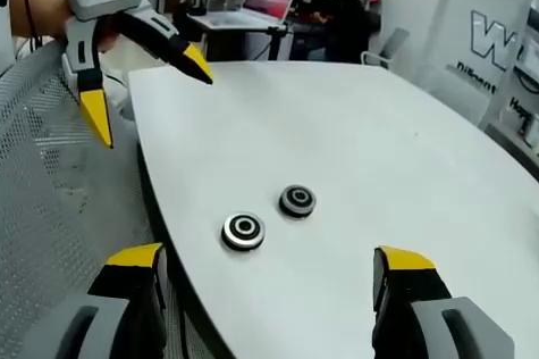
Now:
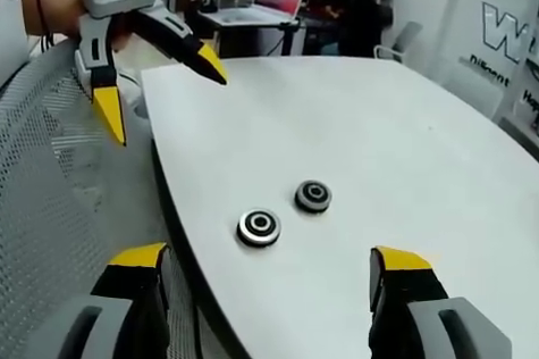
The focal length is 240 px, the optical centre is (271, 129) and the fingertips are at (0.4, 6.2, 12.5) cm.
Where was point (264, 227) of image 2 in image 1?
[249, 231]
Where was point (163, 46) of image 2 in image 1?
[150, 46]
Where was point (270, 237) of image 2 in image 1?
[254, 241]
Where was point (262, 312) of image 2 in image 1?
[248, 315]
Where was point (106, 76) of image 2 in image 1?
[92, 79]
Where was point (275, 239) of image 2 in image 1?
[259, 243]
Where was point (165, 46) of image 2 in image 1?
[151, 46]
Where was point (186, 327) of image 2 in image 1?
[173, 329]
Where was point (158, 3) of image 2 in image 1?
[144, 5]
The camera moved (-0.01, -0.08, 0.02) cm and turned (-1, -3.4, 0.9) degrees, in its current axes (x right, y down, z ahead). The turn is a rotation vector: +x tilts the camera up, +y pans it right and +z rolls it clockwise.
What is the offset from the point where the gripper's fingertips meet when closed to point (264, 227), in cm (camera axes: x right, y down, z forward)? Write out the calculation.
Same point in image 1: (249, 231)
Lens distortion: small
Without the rotation = (249, 231) rotated by (1, 3.4, -0.9) degrees = (265, 226)
Shift in x = 265 - 264 = 1 px, too small to triangulate
Depth by eye ≈ 22.0 cm
Right of the camera ≈ -0.6 cm
Down from the camera ≈ 9.6 cm
Offset = (right, down, depth) - fingertips = (-0.6, 9.6, 22.0) - (0.4, 6.2, 12.5) = (-1.0, 3.4, 9.5) cm
Would closing now pinch that exact spot? no
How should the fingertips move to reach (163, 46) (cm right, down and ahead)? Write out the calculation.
Same point in image 1: (150, 46)
Lens distortion: too large to triangulate
Depth by eye ≈ 21.8 cm
Right of the camera ≈ -11.0 cm
Down from the camera ≈ -8.5 cm
Offset = (right, down, depth) - fingertips = (-11.0, -8.5, 21.8) - (0.4, 6.2, 12.5) = (-11.4, -14.7, 9.3) cm
Would closing now pinch that exact spot? no
